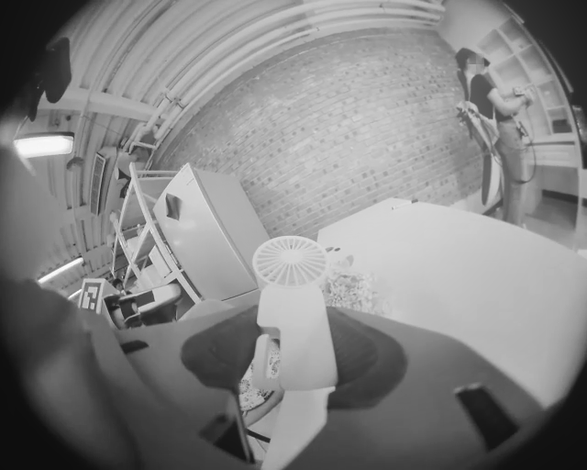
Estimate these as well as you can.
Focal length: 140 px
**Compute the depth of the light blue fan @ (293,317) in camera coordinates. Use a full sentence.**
From where the picture was taken, the light blue fan @ (293,317) is about 0.09 metres away.

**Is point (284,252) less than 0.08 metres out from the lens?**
no

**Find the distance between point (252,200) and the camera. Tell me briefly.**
Point (252,200) has a depth from the camera of 1.24 metres.

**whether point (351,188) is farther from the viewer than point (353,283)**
yes

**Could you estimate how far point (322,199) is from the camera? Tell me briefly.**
Point (322,199) is at a depth of 1.14 metres.

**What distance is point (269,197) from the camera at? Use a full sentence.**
As far as I can tell, point (269,197) is 1.21 metres from the camera.

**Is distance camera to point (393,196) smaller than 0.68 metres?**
no

